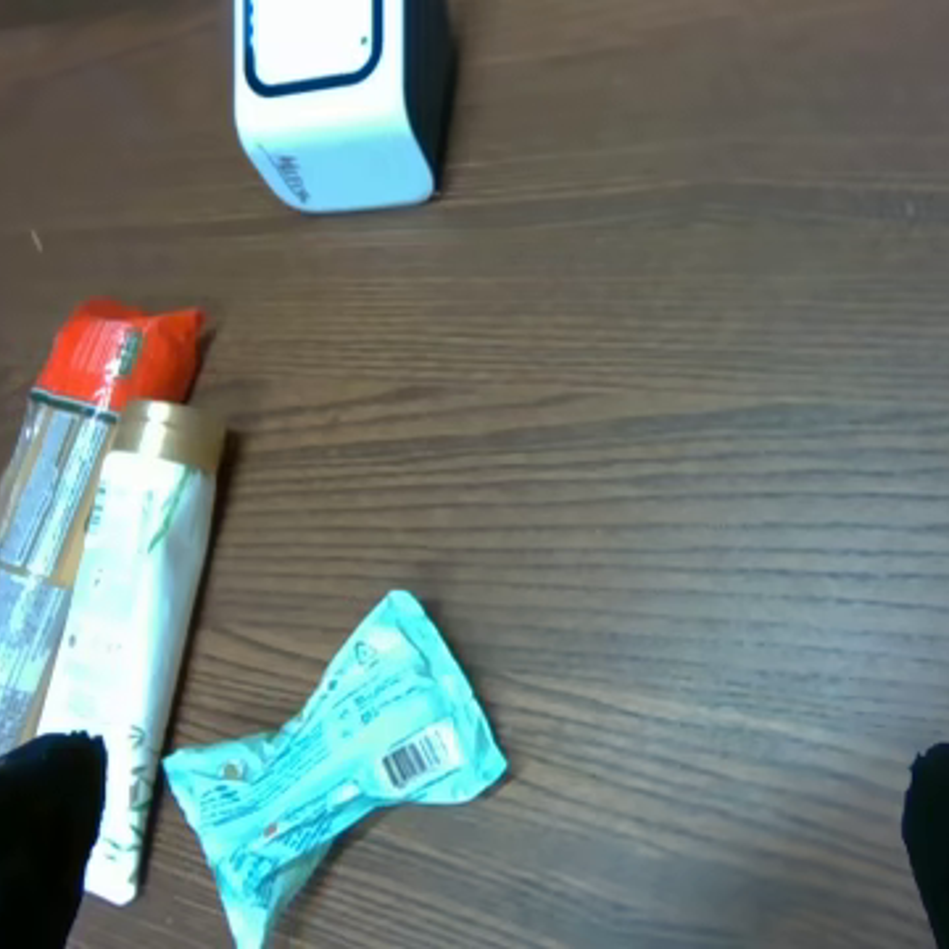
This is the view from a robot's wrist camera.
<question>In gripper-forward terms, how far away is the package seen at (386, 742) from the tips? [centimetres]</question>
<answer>approx. 17.4 cm</answer>
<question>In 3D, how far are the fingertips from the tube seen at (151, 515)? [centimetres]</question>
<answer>approx. 31.9 cm</answer>
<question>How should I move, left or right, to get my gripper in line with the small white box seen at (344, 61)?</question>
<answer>left</answer>
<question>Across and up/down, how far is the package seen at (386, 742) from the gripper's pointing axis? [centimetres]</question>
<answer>4.5 cm to the left, then 15.2 cm down</answer>
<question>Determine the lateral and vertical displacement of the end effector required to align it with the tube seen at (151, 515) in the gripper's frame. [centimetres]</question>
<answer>15.6 cm to the left, then 10.2 cm down</answer>
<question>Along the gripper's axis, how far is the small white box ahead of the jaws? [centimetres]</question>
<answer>approx. 34.8 cm</answer>
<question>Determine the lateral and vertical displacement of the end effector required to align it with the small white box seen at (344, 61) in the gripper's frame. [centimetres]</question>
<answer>7.4 cm to the left, then 8.0 cm up</answer>
